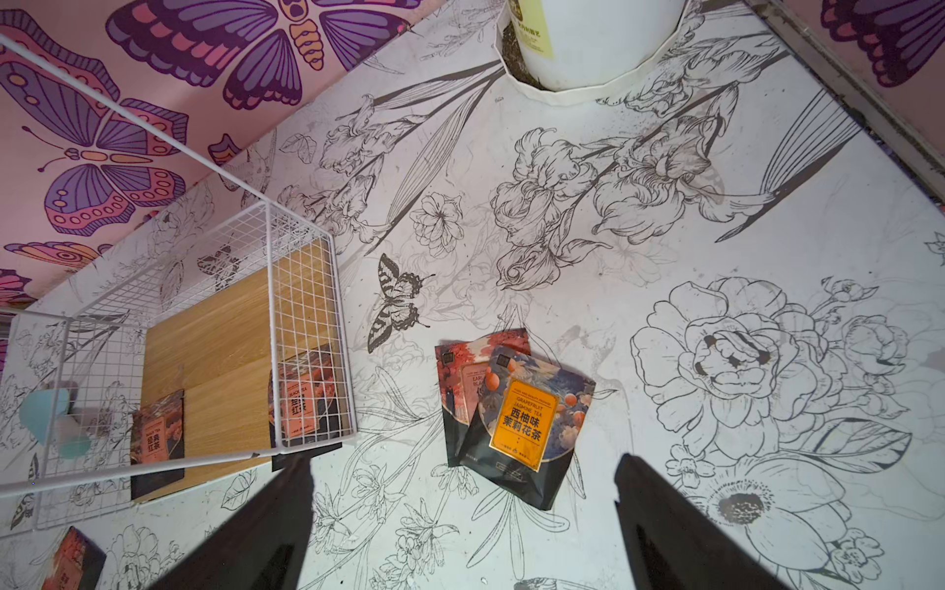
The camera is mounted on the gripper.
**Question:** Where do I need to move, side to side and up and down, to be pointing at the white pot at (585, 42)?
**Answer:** 87 mm to the right; 131 mm up

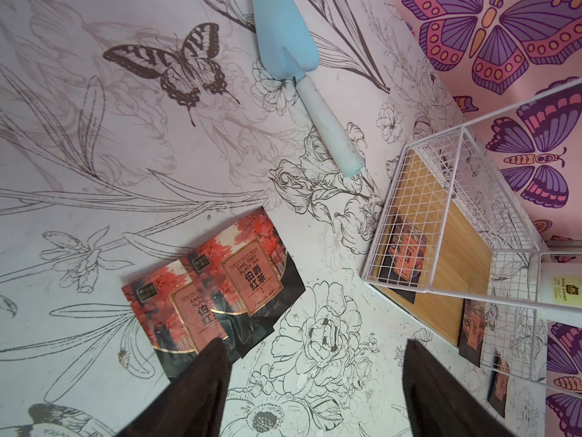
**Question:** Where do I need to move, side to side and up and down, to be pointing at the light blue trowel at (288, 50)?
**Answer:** 28 mm to the left; 114 mm up

